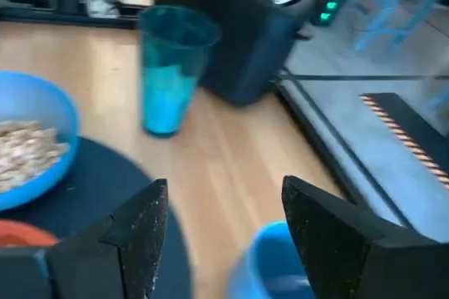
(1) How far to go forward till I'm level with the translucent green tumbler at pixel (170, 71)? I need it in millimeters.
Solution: About 212 mm.
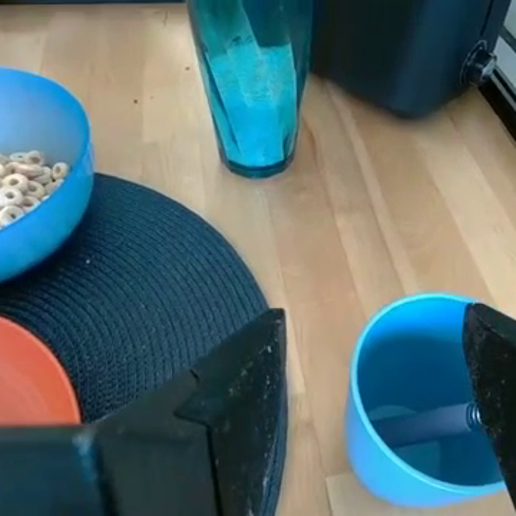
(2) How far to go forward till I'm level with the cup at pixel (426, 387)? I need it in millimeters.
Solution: About 107 mm.
